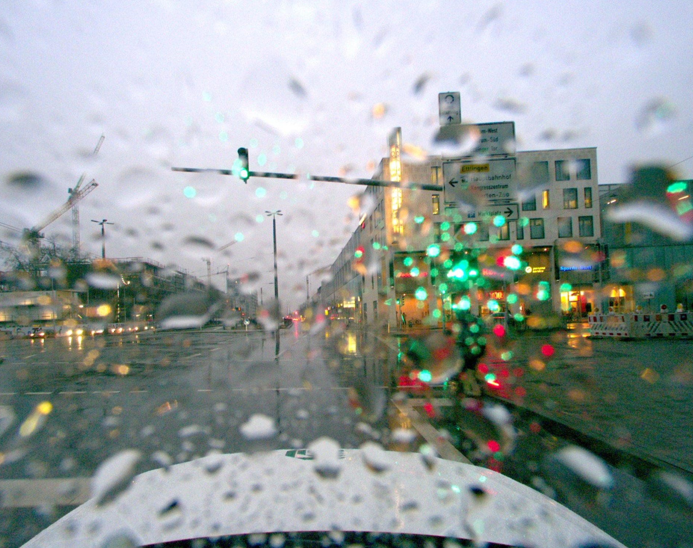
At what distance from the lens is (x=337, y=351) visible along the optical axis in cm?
5545

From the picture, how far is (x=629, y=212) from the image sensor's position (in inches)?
2036

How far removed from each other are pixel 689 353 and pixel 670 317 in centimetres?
152

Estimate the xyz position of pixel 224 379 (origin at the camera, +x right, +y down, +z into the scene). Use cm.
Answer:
(-294, 247, 807)

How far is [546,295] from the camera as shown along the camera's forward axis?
50.2 metres

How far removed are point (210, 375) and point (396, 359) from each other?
37.6 m

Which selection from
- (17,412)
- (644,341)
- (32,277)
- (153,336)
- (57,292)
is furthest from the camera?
(32,277)

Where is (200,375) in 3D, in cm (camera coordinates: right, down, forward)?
(-380, 258, 868)

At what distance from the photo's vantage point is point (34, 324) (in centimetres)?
5955

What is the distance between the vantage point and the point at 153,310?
55096mm

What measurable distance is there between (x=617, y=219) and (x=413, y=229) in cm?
5320

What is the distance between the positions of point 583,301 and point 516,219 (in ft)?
157

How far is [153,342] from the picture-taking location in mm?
38533

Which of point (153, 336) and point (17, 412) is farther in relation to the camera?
point (153, 336)

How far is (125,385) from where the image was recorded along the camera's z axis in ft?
24.1

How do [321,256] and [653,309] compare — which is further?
[321,256]

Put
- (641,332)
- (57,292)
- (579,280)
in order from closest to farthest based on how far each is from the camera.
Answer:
(641,332) < (579,280) < (57,292)

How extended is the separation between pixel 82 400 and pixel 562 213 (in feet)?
39.4

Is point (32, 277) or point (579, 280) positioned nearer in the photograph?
point (579, 280)

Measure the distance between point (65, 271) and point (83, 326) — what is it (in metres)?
17.8

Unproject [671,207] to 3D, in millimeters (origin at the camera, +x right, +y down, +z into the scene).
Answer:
(41883, -8125, 52828)

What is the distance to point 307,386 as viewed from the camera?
7461mm

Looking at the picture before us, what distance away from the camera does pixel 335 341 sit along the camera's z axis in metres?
55.6
